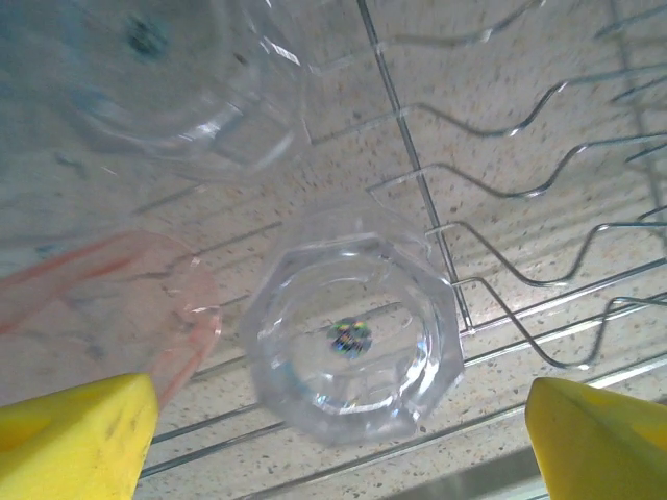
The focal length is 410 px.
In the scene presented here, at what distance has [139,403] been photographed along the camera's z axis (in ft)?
0.287

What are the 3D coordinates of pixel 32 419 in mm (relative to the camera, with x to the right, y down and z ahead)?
(-53, 30, 71)

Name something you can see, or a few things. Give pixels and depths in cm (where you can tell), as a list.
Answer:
- clear cup (353, 338)
- pink cup (105, 302): 23.6 cm

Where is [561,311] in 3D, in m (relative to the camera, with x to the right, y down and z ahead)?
(0.135, 0.037, 0.239)

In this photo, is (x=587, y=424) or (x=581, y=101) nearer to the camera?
(x=587, y=424)

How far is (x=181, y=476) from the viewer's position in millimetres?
258

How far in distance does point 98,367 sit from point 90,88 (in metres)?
0.194

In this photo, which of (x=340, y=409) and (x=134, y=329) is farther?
(x=134, y=329)

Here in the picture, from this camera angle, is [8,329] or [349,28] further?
[8,329]

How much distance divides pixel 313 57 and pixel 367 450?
0.234 m

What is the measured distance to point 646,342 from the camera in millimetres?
243

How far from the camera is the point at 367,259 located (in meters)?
0.117

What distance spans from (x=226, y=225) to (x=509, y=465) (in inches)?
9.10

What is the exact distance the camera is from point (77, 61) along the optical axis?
106 millimetres

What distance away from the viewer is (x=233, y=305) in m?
0.237

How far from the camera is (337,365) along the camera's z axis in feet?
0.400

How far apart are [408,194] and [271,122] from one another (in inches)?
3.31

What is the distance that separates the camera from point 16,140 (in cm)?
21.9
